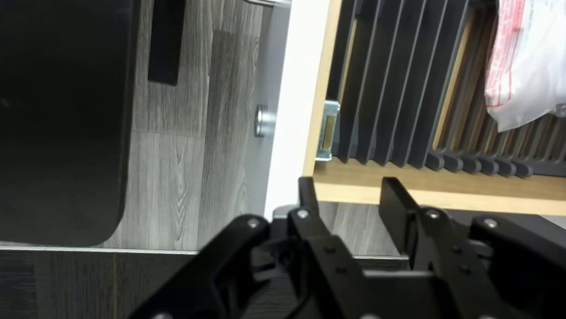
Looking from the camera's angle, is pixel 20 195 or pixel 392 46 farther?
pixel 392 46

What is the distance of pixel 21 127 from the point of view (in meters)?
0.190

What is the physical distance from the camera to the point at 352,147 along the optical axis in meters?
0.277

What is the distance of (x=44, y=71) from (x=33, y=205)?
0.271 ft

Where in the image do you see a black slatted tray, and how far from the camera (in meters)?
[392,79], 0.271 meters

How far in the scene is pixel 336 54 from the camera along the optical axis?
25.4 cm

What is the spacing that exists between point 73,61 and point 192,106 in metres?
0.798

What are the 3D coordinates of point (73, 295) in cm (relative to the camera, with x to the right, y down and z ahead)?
(-67.3, 43.5, 107.1)

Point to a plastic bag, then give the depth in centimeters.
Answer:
[533, 60], 25.1 centimeters

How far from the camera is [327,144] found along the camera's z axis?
0.224 meters

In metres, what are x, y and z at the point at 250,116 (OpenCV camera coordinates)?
(-0.096, -0.128, 0.996)

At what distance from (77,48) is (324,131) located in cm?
15.0

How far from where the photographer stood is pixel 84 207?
0.692 feet

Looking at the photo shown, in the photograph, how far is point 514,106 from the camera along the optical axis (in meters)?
0.253

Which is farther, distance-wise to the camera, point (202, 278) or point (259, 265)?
point (259, 265)

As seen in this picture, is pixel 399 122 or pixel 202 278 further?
pixel 399 122

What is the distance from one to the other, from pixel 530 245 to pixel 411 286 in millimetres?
46

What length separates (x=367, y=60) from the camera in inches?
10.11

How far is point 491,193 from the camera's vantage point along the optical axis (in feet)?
0.767
